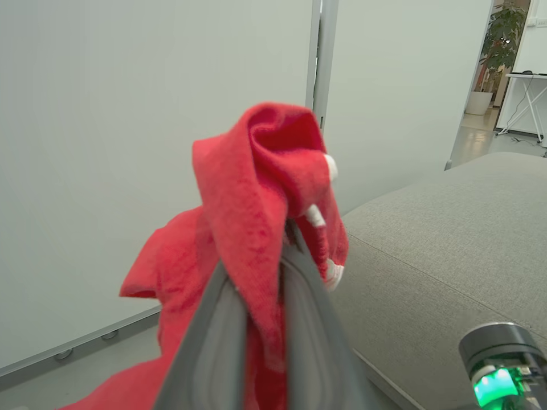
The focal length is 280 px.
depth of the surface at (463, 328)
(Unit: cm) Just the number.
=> 39.2
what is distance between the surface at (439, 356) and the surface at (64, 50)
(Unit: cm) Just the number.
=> 71.6
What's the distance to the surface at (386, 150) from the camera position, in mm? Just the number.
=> 1045
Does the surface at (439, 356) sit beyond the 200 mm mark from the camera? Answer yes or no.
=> yes
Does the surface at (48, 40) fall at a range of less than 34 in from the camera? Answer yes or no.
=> yes
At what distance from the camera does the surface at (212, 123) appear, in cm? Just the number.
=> 58.3
